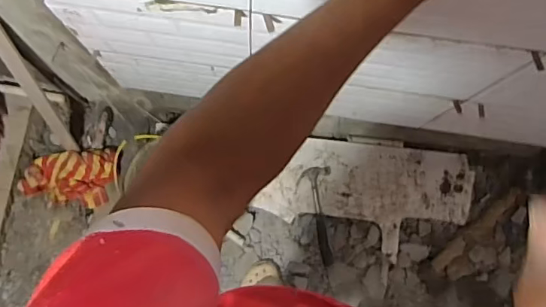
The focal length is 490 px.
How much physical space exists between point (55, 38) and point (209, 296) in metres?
0.798

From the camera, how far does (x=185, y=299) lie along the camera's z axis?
238 mm

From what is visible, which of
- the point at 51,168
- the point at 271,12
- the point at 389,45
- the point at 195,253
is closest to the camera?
the point at 195,253

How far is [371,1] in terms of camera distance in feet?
1.200

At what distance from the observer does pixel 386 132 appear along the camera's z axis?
143.0 cm

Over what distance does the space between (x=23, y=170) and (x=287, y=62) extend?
1213 mm

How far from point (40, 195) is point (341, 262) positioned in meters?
0.884

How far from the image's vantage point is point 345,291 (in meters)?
1.454

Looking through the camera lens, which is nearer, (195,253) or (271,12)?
(195,253)

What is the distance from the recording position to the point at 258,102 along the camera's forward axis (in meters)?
0.327

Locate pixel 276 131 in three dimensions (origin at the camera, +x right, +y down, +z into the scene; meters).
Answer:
(0.002, -0.016, 0.341)

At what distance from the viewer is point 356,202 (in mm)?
1434

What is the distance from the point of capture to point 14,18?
0.826 metres

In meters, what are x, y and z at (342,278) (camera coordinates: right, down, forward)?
(0.208, 0.375, 1.456)

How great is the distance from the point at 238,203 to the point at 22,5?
2.086 feet

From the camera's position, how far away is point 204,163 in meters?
0.303

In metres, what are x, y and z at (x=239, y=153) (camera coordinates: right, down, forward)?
(-0.022, 0.000, 0.320)

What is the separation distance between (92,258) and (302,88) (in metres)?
0.179

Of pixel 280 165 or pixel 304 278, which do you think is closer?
pixel 280 165

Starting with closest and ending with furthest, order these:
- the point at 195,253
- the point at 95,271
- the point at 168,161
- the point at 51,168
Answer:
the point at 95,271 < the point at 195,253 < the point at 168,161 < the point at 51,168

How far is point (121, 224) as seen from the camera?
263 millimetres

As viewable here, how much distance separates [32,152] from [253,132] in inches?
48.28

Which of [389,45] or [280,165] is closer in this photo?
[280,165]
